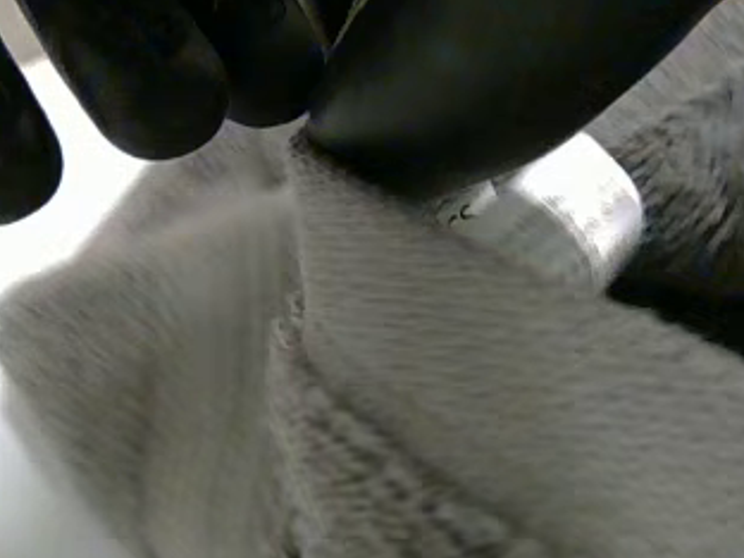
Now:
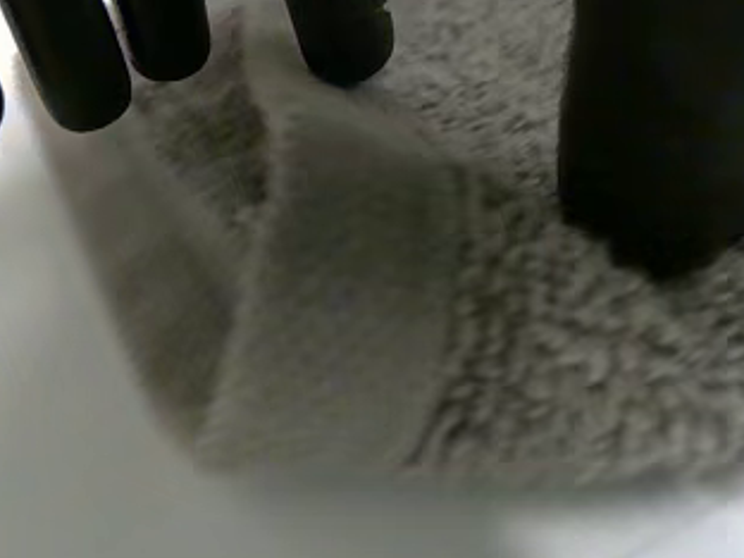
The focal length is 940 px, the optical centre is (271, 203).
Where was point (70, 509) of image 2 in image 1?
out of view
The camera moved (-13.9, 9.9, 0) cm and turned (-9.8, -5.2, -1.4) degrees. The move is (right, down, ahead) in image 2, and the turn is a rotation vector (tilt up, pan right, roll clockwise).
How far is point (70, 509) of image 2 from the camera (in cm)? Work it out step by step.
Same point in image 1: out of view, so can't triangulate
Estimated depth ≈ 12.0 cm
